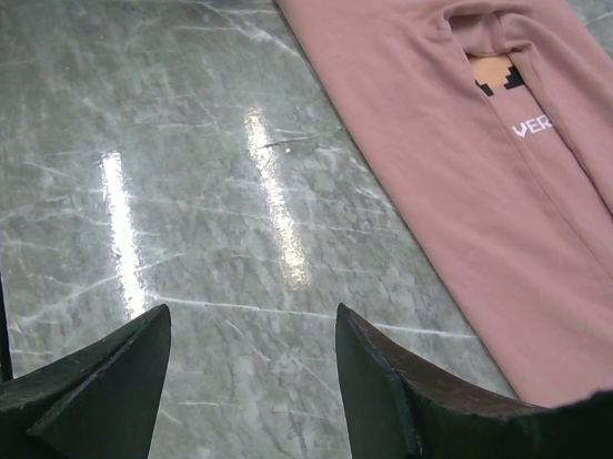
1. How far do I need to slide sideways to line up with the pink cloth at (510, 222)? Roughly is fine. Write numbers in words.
Two hundred five millimetres right.
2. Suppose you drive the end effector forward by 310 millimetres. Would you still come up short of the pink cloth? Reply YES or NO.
NO.
